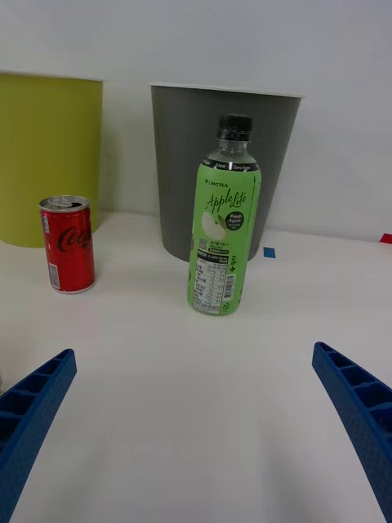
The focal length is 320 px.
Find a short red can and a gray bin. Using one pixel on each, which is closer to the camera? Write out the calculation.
Short red can: pixel (66, 244), depth ≈ 34.5 cm
Gray bin: pixel (180, 163), depth ≈ 40.2 cm
Compare the depths: 34.5 < 40.2
Answer: short red can
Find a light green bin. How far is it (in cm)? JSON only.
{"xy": [45, 155], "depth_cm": 41.6}
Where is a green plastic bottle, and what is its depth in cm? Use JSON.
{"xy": [221, 234], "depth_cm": 31.4}
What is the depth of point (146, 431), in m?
0.234
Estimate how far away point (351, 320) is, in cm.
37.5
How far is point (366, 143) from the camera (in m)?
0.528
